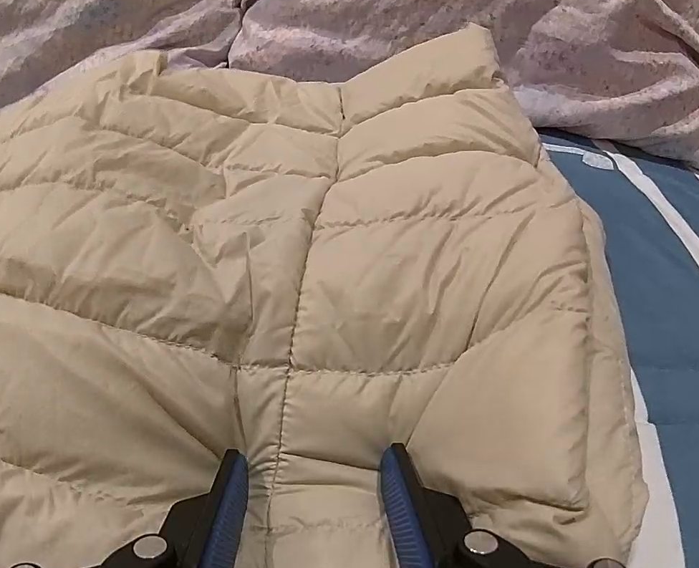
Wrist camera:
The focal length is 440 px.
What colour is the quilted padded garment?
The quilted garment is beige.
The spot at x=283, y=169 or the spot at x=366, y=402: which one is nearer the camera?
The spot at x=366, y=402 is closer.
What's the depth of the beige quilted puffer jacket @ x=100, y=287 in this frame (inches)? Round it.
It's 4 in away.
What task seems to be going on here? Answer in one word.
Folding
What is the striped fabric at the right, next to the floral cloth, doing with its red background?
The striped fabric at the right is blue and white, not red.
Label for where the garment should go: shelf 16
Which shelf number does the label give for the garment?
Shelf 16
